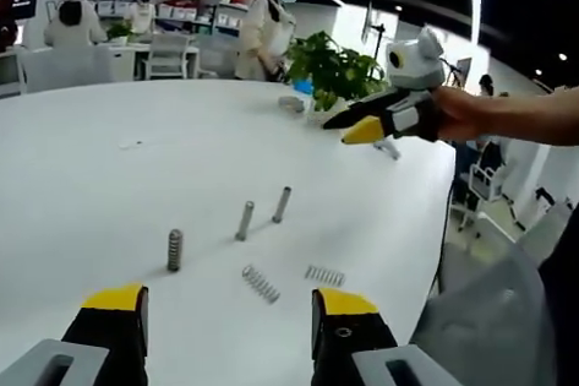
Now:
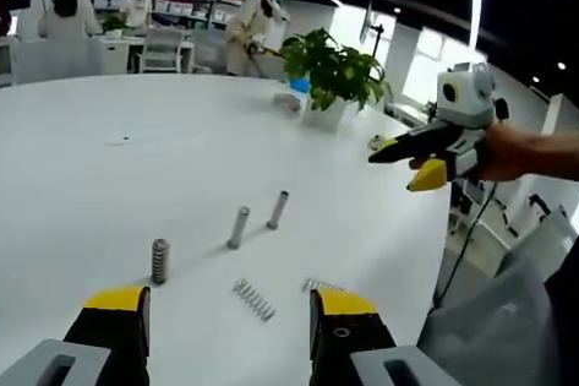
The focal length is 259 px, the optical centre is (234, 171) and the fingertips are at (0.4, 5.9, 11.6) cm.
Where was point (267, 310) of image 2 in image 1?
[272, 293]
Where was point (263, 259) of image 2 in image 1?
[269, 249]
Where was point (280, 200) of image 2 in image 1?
[284, 195]
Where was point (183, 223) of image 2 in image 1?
[193, 217]
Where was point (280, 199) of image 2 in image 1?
[284, 194]
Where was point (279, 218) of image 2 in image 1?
[283, 212]
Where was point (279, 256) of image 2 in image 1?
[284, 247]
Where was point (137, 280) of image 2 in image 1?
[151, 270]
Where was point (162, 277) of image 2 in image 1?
[177, 265]
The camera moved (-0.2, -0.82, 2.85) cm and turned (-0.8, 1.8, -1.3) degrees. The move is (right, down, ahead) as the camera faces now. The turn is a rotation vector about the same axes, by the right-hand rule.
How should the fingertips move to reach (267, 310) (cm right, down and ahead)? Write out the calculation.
Same point in image 1: (272, 293)
Lens distortion: too large to triangulate
Estimated depth ≈ 23.7 cm
Right of the camera ≈ 3.4 cm
Down from the camera ≈ 14.3 cm
From the fingertips = (right, down, depth) - fingertips = (3.4, 14.3, 23.7) - (0.4, 5.9, 11.6) = (3.0, 8.4, 12.1) cm
Between the fingers? no
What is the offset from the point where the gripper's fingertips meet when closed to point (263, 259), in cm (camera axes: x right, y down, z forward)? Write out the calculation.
Same point in image 1: (269, 249)
Lens distortion: small
With the camera's turn undone = (269, 249) rotated by (0.8, -1.8, 1.3) degrees = (259, 245)
Shift in y = 245 - 259 = -14 px
Pixels from centre = 245 - 171 = 74 px
Depth = (focal length * move down - pixels from centre * move ahead) / shift = (259 * (-0.82) - 74 * 2.85) / (-14) = (-212.38 - 210.9) / (-14) = -423.28 / (-14) = 30.2 cm
Right of the camera ≈ 3.6 cm
Down from the camera ≈ 10.7 cm
From the fingertips = (right, down, depth) - fingertips = (3.6, 10.7, 30.2) - (0.4, 5.9, 11.6) = (3.2, 4.8, 18.6) cm
Between the fingers? no
